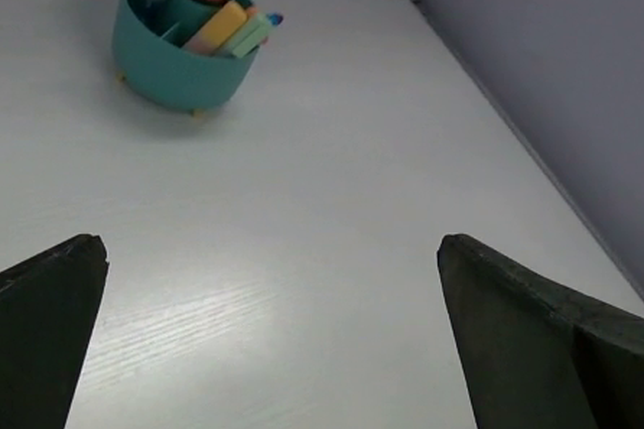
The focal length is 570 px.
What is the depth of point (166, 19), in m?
0.550
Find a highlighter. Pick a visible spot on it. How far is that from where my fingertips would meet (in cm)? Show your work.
Where the fingertips would meet: pixel (270, 244), depth: about 14.9 cm
Highlighter: pixel (228, 19), depth: about 53.0 cm
Ahead = object depth - fingertip depth = 53.0 - 14.9 = 38.1 cm
Right of the fingertips: about -5.4 cm
Down from the fingertips: about -17.0 cm
Total distance = sqrt(ahead^2 + right^2 + down^2) = sqrt(38.1^2 + (-5.4)^2 + (-17.0)^2) = 42.1 cm
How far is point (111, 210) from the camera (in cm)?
49.8
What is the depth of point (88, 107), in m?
0.554
